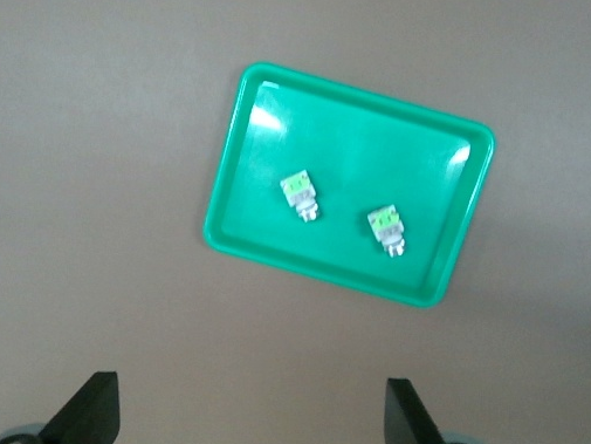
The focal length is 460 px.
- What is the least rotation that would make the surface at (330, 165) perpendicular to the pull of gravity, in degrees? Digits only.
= 0
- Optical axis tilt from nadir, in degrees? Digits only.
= 9
